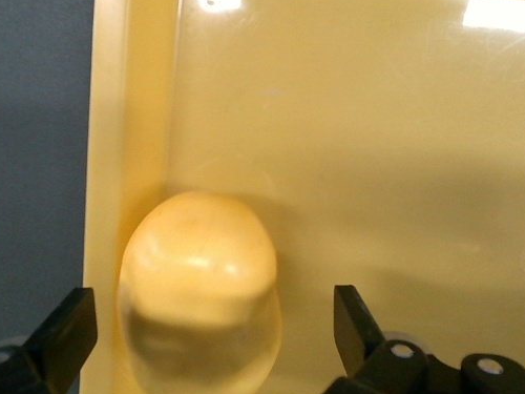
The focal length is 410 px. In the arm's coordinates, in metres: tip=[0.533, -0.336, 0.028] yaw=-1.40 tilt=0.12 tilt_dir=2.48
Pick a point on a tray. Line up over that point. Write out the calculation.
Tray: pixel (354, 69)
Going straight down, the gripper lands at: (216, 312)
Offset right in the picture ≈ 0.057 m
Offset up in the picture ≈ 0.096 m
Picture right, in the arm's axes = (cos(yaw), sin(yaw)) = (cos(-1.40), sin(-1.40)) = (0.170, -0.985)
Picture up, in the arm's axes = (-sin(yaw), cos(yaw)) = (0.985, 0.170)
Move = offset right × picture right + offset up × picture up = 0.057 × (0.170, -0.985) + 0.096 × (0.985, 0.170) = (0.104, -0.040) m
Target = tip + move = (0.533, -0.336) + (0.104, -0.040) = (0.637, -0.376) m
Distance to move = √(0.104² + (-0.040)²) = 0.111 m
Lined up already (within 0.02 m)? 0.111 ≥ 0.02, so no
